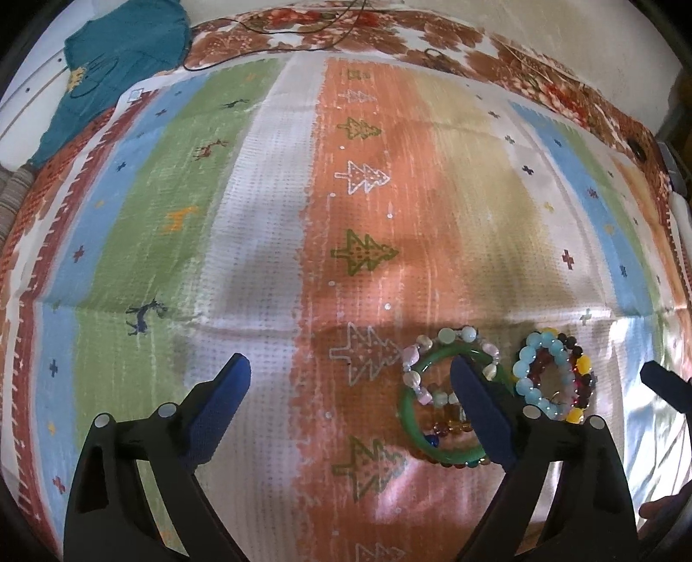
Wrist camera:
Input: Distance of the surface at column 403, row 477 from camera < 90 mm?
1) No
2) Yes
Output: 1) No
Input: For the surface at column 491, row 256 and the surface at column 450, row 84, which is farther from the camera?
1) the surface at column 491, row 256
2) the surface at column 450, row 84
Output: 2) the surface at column 450, row 84
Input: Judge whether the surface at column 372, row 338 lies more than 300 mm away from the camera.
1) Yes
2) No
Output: 2) No
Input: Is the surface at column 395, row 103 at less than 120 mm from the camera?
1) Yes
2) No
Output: 2) No
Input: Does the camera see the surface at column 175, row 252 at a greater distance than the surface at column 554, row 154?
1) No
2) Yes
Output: 1) No
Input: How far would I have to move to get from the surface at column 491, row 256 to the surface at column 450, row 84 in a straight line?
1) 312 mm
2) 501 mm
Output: 1) 312 mm
